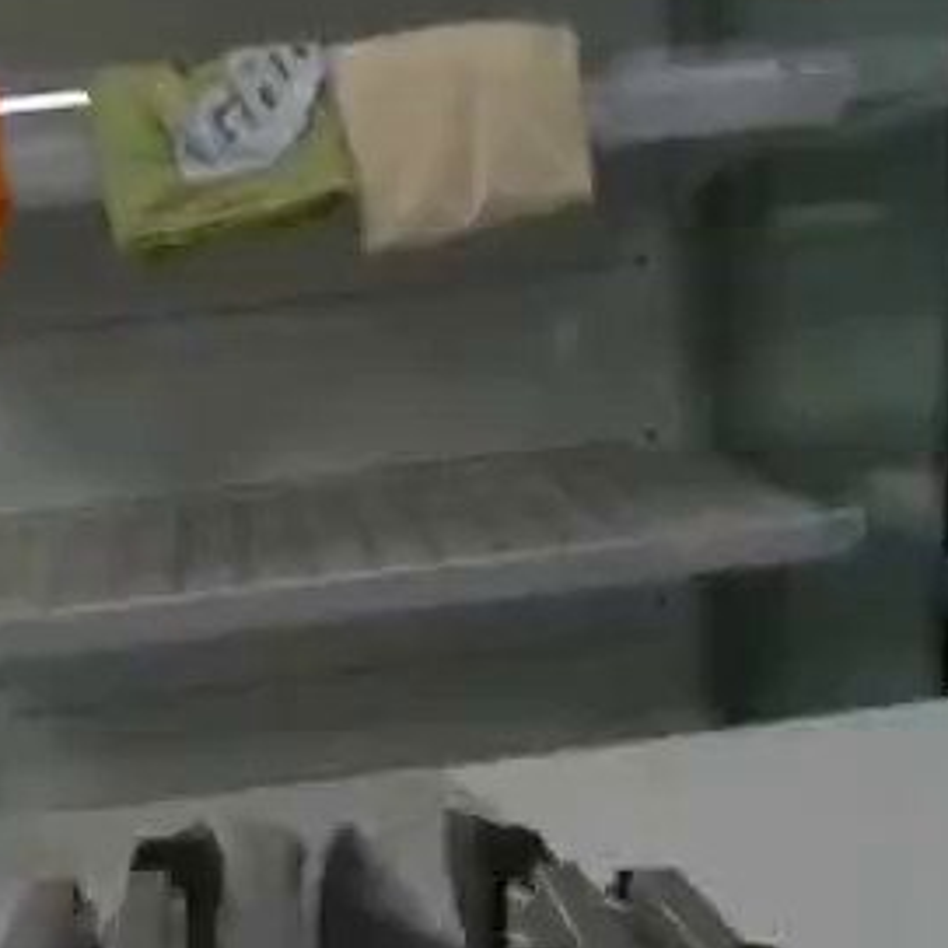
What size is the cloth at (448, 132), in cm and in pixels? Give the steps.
Real size ≈ 18.6 cm
Opposite edges: (350, 149), (581, 111)
Size in pixels = √((581 − 350)² + (149 − 111)²) = 234 px
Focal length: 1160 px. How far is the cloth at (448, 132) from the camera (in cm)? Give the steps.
Depth = focal length × real size ÷ size in pixels = 1160 × 18.6 ÷ 234 = 92.2 cm
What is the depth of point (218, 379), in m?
1.310
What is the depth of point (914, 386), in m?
0.934
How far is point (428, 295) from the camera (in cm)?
129.8
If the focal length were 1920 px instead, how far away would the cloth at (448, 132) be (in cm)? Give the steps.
Depth = focal length × real size ÷ size in pixels = 1920 × 18.6 ÷ 234 = 152.6 cm
